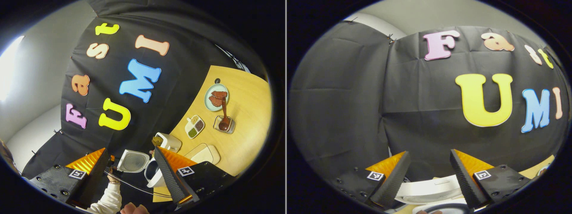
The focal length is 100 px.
Input: Measure the spot at pixel x=137, y=144 to the spot at pixel x=131, y=176, straight line.
[A] 24 inches
[B] 8 inches
[C] 14 inches
[D] 5 inches
Output: A
Input: i need the depth for the spot at pixel x=107, y=108
[A] 34 inches
[B] 60 inches
Output: A
Input: Find the distance between the spot at pixel x=145, y=57 and the camera.
[A] 41 inches
[B] 20 inches
[C] 58 inches
[D] 28 inches
Output: D
Input: Give the depth of the spot at pixel x=127, y=131 relative to the camera.
[A] 78 inches
[B] 38 inches
Output: B
